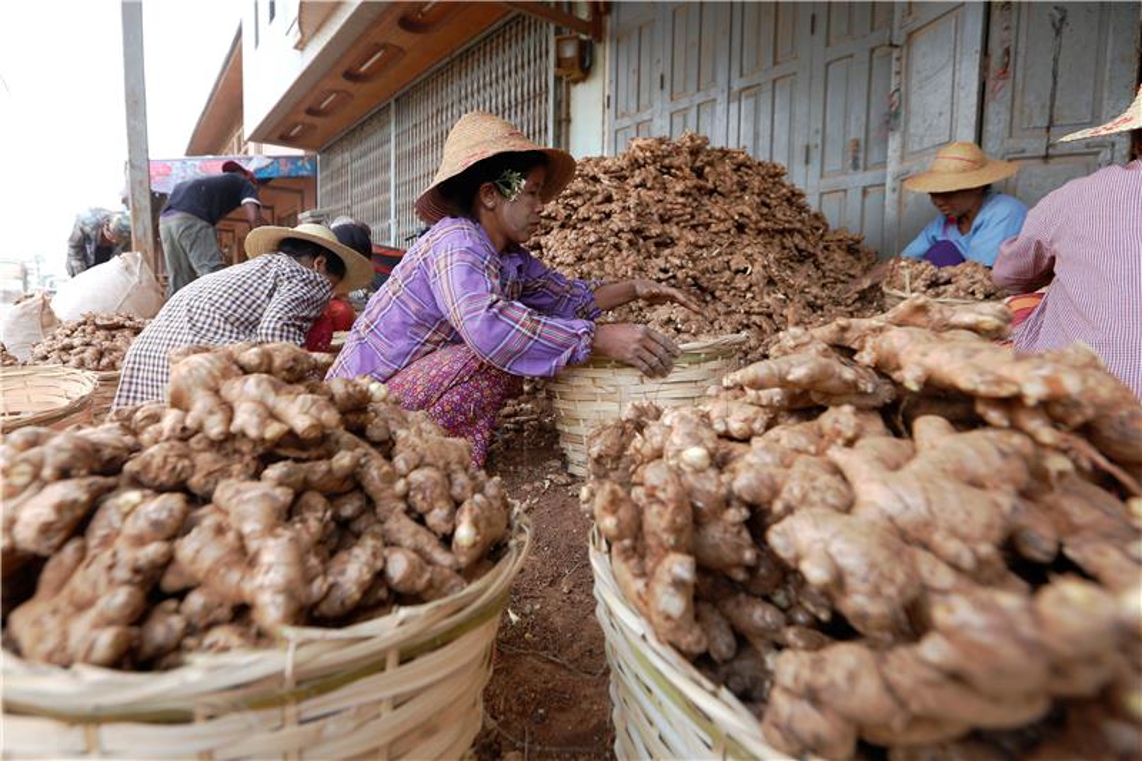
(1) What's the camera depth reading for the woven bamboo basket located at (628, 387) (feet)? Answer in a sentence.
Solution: From the lens, the woven bamboo basket located at (628, 387) is about 5.8 ft away.
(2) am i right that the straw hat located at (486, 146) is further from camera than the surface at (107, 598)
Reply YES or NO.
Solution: YES
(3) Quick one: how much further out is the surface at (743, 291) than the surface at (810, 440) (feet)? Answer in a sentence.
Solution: From the camera, the surface at (743, 291) is more distant than the surface at (810, 440) by 4.3 ft.
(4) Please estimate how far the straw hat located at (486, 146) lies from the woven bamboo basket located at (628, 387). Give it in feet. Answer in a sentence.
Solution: The direct distance between the straw hat located at (486, 146) and the woven bamboo basket located at (628, 387) works out to 2.1 ft.
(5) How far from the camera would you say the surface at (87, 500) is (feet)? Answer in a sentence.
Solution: From where the picture was taken, the surface at (87, 500) is about 2.6 ft away.
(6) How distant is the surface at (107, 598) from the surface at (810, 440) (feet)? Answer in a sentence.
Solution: From the surface at (810, 440) to the surface at (107, 598) it is 2.6 ft.
